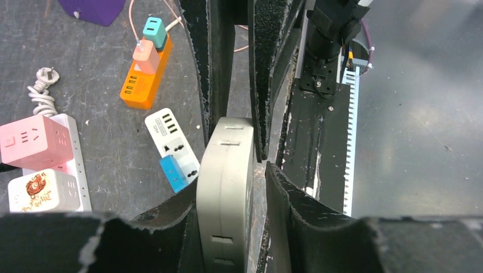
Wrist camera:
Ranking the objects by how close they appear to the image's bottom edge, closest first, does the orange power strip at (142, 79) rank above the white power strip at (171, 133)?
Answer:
no
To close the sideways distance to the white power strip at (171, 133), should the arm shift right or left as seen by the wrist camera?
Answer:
left
